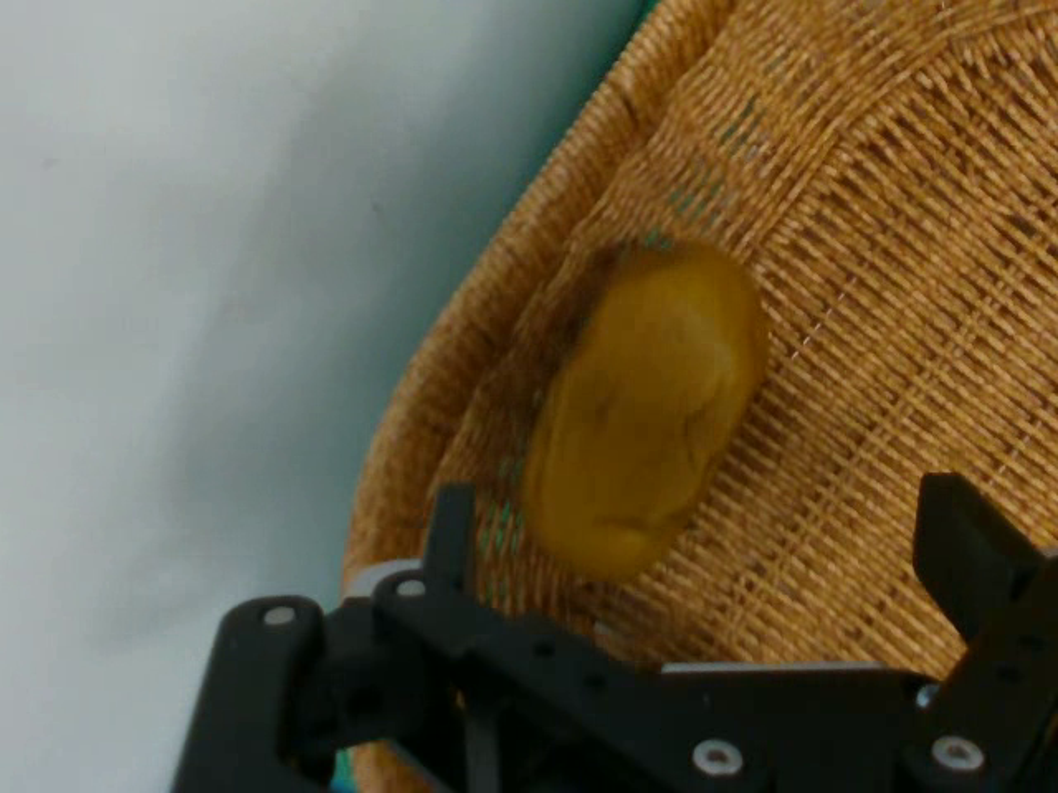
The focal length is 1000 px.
**The brown-yellow potato less wide than 0.023 metres? Return a boolean.**
false

**How long is the brown-yellow potato in reality? Reply in plain English.**
Roughly 0.091 metres.

**For this image, determine the depth of the brown-yellow potato. Reply in plain English.**
Depth: 0.247 metres.

